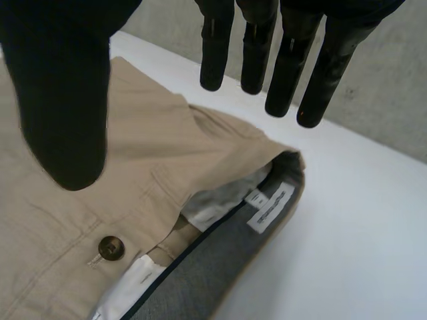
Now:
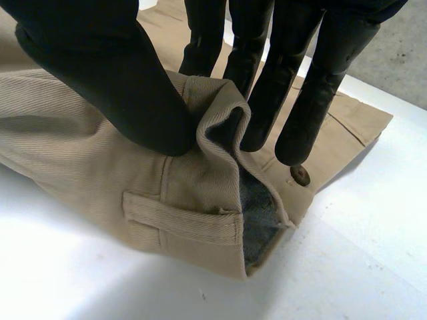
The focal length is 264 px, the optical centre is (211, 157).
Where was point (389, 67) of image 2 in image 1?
[341, 102]
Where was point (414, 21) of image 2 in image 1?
[357, 61]
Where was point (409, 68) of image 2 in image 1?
[358, 103]
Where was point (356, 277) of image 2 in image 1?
out of view
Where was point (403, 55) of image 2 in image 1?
[351, 91]
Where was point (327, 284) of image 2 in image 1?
out of view
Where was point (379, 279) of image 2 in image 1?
out of view
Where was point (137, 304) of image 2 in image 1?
out of view
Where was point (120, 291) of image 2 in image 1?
out of view
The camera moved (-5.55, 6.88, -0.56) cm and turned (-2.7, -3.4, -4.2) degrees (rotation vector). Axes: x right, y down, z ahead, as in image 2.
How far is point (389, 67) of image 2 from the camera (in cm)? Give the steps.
In image 1: (341, 102)
Lens distortion: small
Corrected for the turn = (341, 102) rotated by (2.7, 3.4, 4.2) degrees = (367, 98)
Parallax in y = 98 - 67 = 31 px
Pixels from centre = 98 - 157 = -59 px
Depth = (focal length * move down - pixels from centre * move ahead) / parallax = (264 * 6.88 - (-59) * (-0.56)) / 31 = (1816.32 - 33.04) / 31 = 1783.28 / 31 = 57.5 cm
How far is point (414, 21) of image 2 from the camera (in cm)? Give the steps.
In image 1: (357, 61)
Lens distortion: small
Corrected for the turn = (357, 61) rotated by (2.7, 3.4, 4.2) degrees = (389, 55)
Parallax in y = 55 - 21 = 34 px
Pixels from centre = 55 - 157 = -102 px
Depth = (focal length * move down - pixels from centre * move ahead) / parallax = (264 * 6.88 - (-102) * (-0.56)) / 34 = (1816.32 - 57.12) / 34 = 1759.2 / 34 = 51.7 cm
